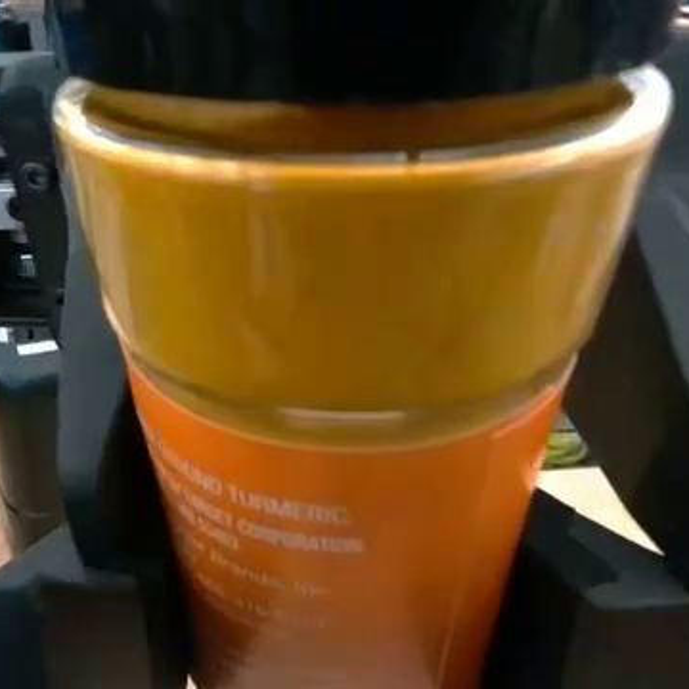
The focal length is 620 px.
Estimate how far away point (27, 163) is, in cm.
11.9
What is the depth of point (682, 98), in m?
0.085
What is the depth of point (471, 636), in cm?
7.0
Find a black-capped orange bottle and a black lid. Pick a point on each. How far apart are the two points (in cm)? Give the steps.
Black-capped orange bottle: at (358, 163), depth: about 4.1 cm
Black lid: at (303, 50), depth: about 4.0 cm
Difference in the image plane: about 0.8 cm
Depth difference = 4.1 - 4.0 = 0.1 cm
Distance = sqrt(difference in the image plane^2 + depth difference^2) = sqrt(0.8^2 + 0.1^2) = 0.8 cm
